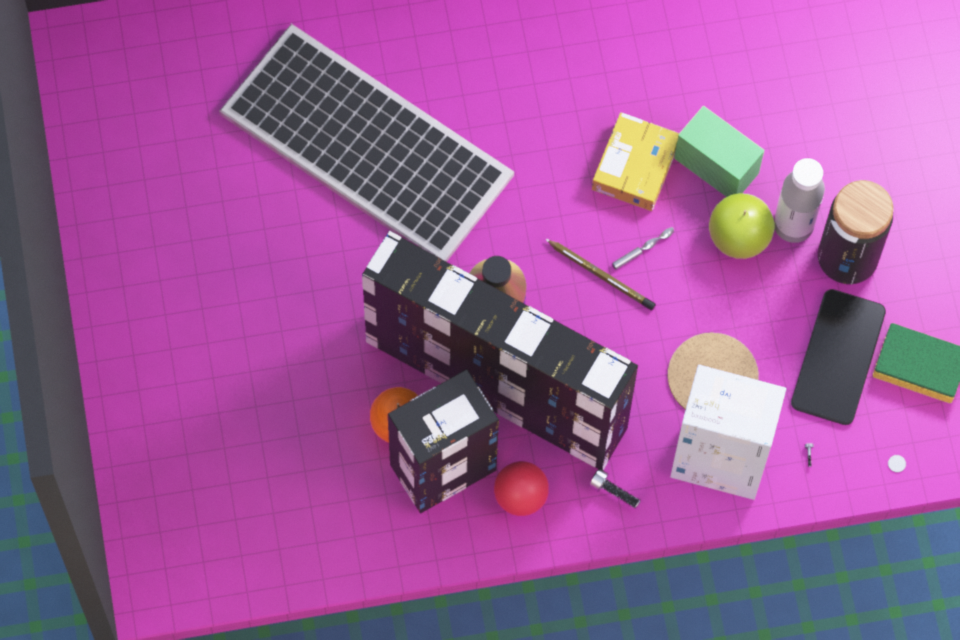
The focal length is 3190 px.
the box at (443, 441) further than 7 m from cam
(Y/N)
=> N.
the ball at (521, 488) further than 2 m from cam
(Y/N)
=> Y.
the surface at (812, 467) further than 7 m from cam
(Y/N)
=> N.
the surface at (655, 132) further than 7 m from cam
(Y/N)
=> N.
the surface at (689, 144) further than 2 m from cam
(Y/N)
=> Y.
